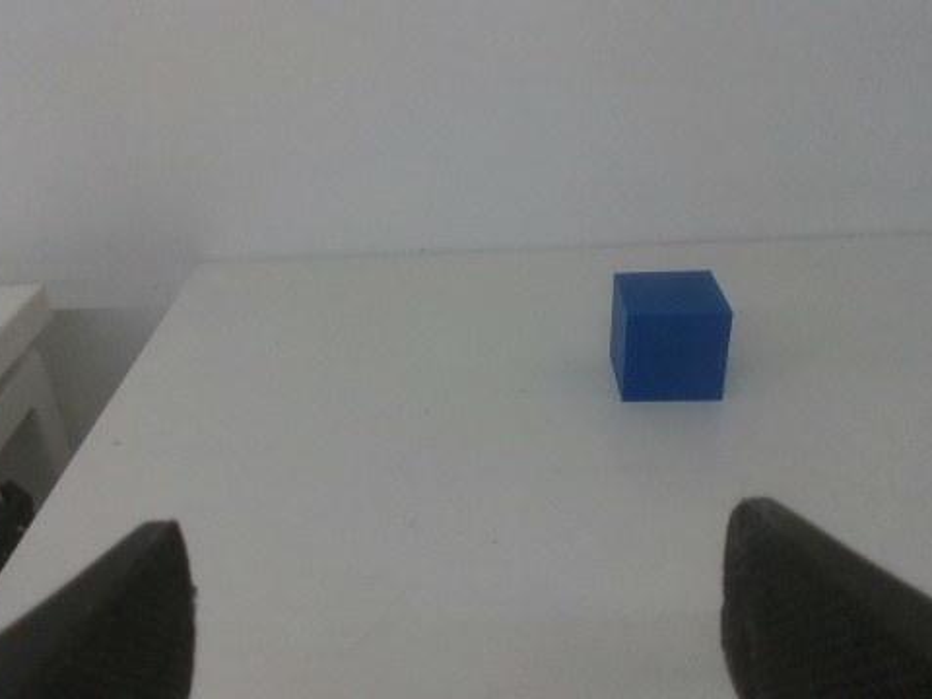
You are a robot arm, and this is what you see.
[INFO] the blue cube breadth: 57 mm.
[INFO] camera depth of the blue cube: 439 mm.
